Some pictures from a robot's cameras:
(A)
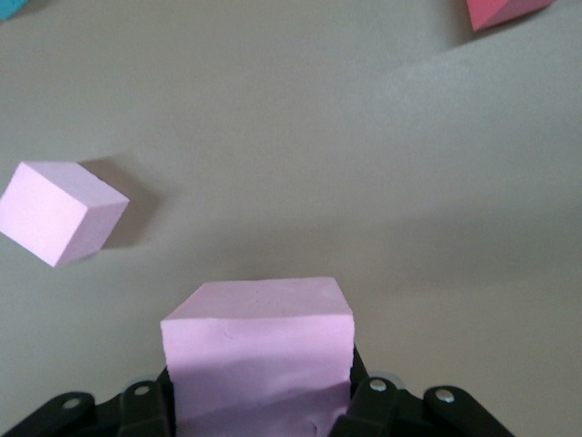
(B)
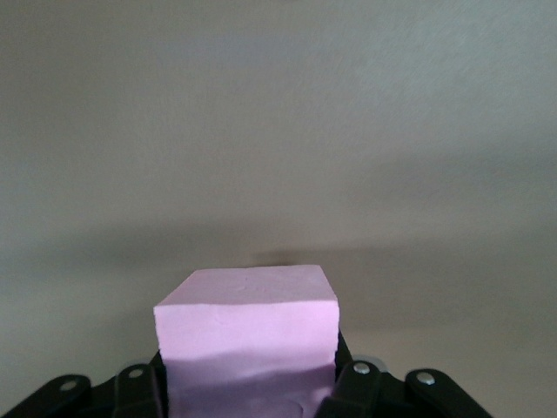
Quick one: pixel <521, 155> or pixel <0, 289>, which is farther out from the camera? Looks like pixel <0, 289>.
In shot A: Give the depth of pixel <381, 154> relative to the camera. The camera is 29.5 cm from pixel <381, 154>.
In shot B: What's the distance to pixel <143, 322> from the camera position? Maybe 23.0 cm.
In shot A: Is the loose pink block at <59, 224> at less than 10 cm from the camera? no
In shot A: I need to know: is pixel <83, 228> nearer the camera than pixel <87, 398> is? no
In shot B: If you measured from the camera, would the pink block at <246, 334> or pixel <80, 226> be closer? The pink block at <246, 334>, by the look of it.
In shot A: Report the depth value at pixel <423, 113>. It's about 28.6 cm away.
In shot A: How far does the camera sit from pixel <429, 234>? Roughly 30.2 cm.
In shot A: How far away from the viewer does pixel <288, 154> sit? About 30.2 cm from the camera.
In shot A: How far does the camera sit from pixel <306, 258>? Somewhere near 31.6 cm.
